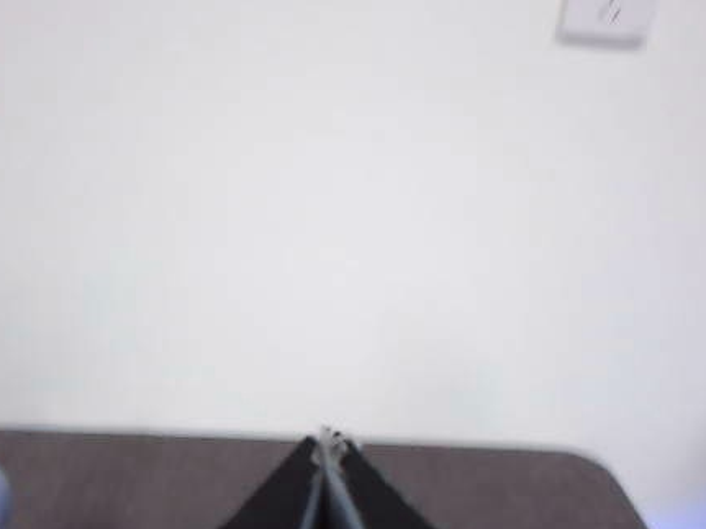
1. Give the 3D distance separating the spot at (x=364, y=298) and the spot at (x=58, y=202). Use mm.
About 335 millimeters
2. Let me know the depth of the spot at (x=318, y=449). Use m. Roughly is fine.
About 0.12 meters
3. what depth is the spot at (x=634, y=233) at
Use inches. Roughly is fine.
About 31 inches
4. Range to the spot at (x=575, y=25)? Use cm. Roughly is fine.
About 72 centimeters
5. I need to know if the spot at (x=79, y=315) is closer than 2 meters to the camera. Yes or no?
Yes
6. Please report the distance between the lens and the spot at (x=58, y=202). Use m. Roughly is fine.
About 0.75 meters
